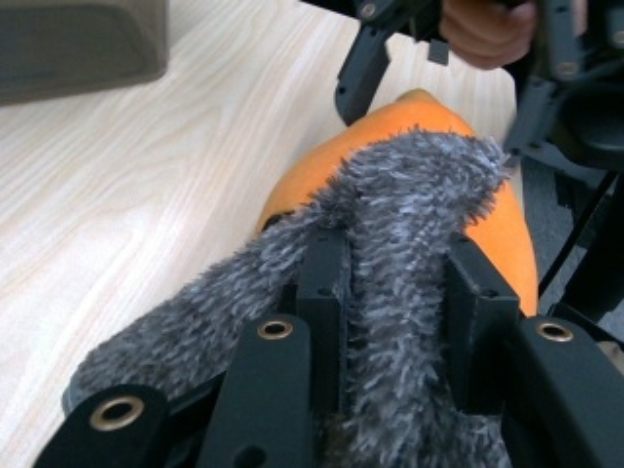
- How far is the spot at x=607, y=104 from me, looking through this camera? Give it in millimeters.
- Close to 308 millimeters.
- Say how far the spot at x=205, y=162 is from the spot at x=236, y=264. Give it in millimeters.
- Roughly 190 millimeters.
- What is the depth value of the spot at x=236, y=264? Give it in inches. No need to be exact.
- Looks like 4 inches.
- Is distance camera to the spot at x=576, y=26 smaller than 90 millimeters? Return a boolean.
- False
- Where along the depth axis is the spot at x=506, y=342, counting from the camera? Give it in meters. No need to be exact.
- I'd say 0.07 meters.
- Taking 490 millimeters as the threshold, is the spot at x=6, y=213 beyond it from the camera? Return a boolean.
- False
